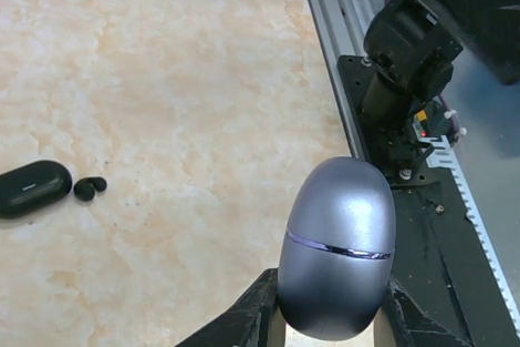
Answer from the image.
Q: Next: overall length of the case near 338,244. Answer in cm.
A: 4.5 cm.
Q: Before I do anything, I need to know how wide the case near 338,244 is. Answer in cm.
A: 2.6 cm.
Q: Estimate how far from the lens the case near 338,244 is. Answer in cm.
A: 10.7 cm.
